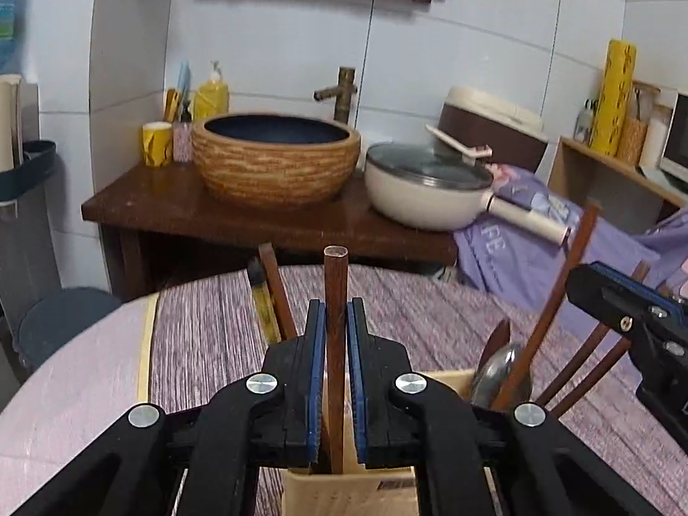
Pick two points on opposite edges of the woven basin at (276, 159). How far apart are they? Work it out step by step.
Real span: about 35.6 cm
Opposite edges: (191, 161), (357, 161)
Span in the image = 357 - 191 = 166 px
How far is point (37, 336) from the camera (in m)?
0.627
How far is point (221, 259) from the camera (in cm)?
98.3
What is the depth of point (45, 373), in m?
0.302
